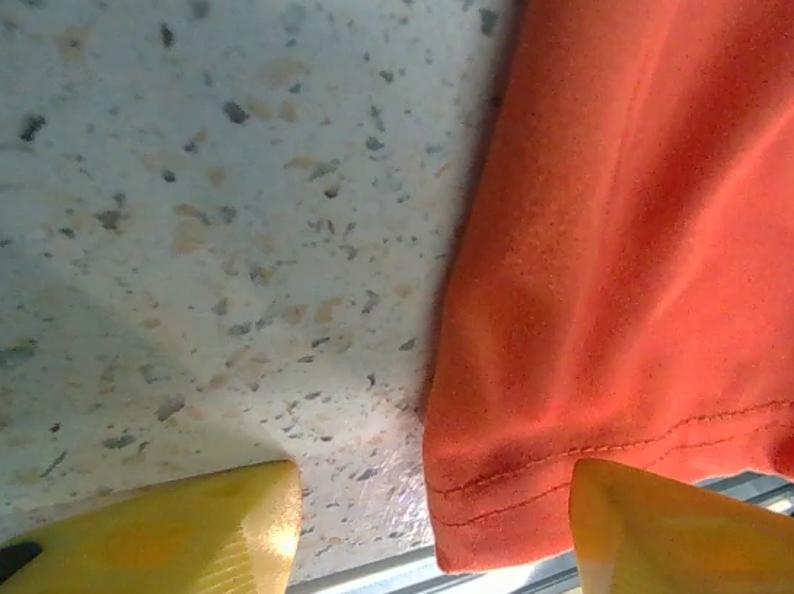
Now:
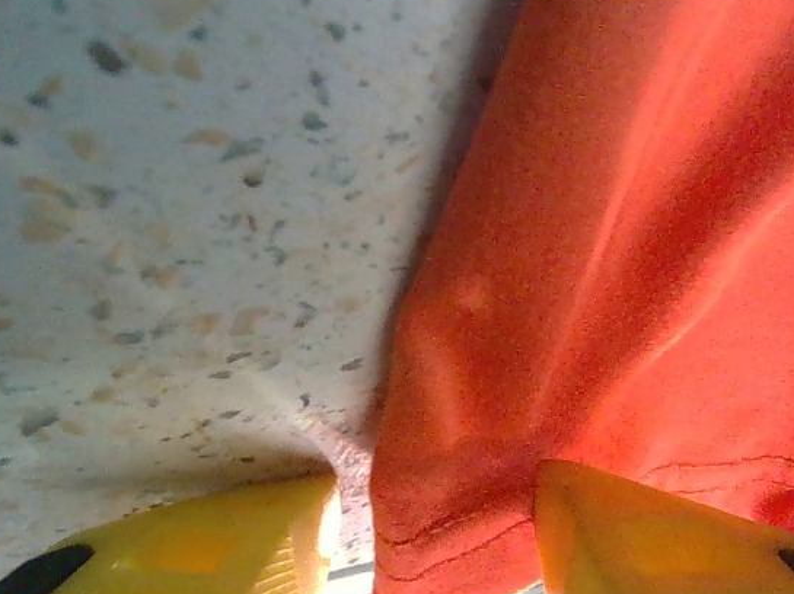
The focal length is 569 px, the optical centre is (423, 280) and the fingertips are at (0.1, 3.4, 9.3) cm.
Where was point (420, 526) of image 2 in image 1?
[467, 478]
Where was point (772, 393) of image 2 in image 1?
[769, 339]
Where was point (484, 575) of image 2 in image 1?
[534, 528]
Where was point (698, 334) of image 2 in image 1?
[693, 289]
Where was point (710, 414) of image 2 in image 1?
[715, 366]
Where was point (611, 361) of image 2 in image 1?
[621, 324]
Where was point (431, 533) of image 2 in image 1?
[479, 485]
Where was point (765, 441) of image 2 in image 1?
[770, 387]
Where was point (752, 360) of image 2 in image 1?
[741, 311]
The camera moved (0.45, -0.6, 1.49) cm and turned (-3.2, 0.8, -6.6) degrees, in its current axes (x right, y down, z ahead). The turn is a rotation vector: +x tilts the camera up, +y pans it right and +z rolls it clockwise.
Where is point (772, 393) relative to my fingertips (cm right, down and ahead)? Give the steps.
In image 1: (769, 339)
Lens distortion: small
Without the rotation = (769, 339) rotated by (3.2, -0.8, 6.6) degrees = (749, 345)
Shift in y = 345 - 393 = -48 px
Pixels from centre = 345 - 280 = 65 px
Depth = (focal length * move down - pixels from centre * move ahead) / shift = (569 * (-0.6) - 65 * 1.49) / (-48) = (-341.4 - 96.85) / (-48) = -438.25 / (-48) = 9.1 cm
Right of the camera = (x - centre x) * depth / focal length = (772 - 423) * 9.1 / 569 = 5.6 cm
Down from the camera = (y - centre y) * depth / focal length = (393 - 280) * 9.1 / 569 = 1.8 cm
From the fingertips = (right, down, depth) - fingertips = (5.6, 1.8, 9.1) - (0.1, 3.4, 9.3) = (5.5, -1.6, -0.2) cm
Would the fingertips close on that exact spot? no
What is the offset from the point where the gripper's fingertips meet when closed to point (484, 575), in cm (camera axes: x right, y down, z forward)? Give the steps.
In image 1: (534, 528)
Lens distortion: small
Without the rotation = (534, 528) rotated by (3.2, -0.8, 6.6) degrees = (497, 501)
Shift in y = 501 - 575 = -74 px
Pixels from centre = 501 - 280 = 221 px
Depth = (focal length * move down - pixels from centre * move ahead) / shift = (569 * (-0.6) - 221 * 1.49) / (-74) = (-341.4 - 329.29) / (-74) = -670.69 / (-74) = 9.1 cm
Right of the camera = (x - centre x) * depth / focal length = (484 - 423) * 9.1 / 569 = 1.0 cm
Down from the camera = (y - centre y) * depth / focal length = (575 - 280) * 9.1 / 569 = 4.7 cm
From the fingertips = (right, down, depth) - fingertips = (1.0, 4.7, 9.1) - (0.1, 3.4, 9.3) = (0.9, 1.3, -0.2) cm
Would the fingertips close on that exact spot? maybe
